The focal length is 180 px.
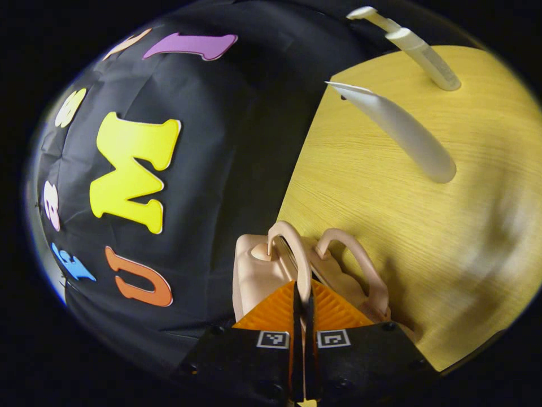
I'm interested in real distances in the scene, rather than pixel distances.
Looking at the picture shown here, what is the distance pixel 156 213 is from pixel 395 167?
0.546 metres

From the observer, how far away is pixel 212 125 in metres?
0.395

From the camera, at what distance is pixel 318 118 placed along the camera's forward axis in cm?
45.6

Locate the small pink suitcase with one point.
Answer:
(259,271)

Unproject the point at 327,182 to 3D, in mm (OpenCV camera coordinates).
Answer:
(118, -52, 368)

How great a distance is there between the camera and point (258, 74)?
378mm

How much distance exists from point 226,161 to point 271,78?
295 mm

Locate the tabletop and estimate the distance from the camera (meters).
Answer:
(452,226), 0.126 meters

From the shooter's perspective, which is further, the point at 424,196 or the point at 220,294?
the point at 220,294

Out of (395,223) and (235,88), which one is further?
(235,88)

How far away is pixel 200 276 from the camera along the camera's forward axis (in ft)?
1.683

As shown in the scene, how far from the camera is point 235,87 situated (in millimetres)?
376

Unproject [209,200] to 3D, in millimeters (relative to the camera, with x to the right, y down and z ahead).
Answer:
(-160, -8, 453)

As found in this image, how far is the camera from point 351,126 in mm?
327

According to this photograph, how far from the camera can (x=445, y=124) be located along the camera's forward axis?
13.8 centimetres

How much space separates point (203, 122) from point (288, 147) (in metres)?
0.246

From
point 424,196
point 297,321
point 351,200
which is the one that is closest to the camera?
point 297,321

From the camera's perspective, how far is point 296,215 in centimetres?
45.1

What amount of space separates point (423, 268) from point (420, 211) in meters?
0.085
